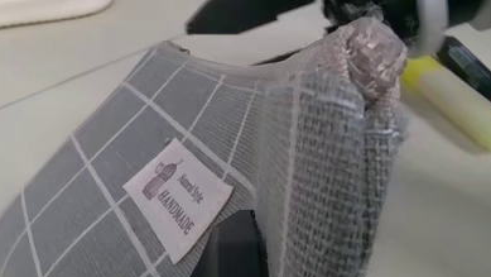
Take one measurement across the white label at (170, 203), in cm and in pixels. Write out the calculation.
Actual size ≈ 2.1 cm
Opposite edges: (150, 225), (206, 168)
Size in the image = sqrt((206 - 150)^2 + (225 - 168)^2) = 80 px
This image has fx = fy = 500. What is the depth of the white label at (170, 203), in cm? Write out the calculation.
Distance = focal length * actual size / size in the image = 500 * 2.1 / 80 = 13.1 cm
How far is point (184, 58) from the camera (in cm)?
17.6
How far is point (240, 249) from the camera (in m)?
0.07
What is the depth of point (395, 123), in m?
0.06
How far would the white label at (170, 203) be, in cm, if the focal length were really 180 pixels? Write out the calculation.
Distance = focal length * actual size / size in the image = 180 * 2.1 / 80 = 4.7 cm
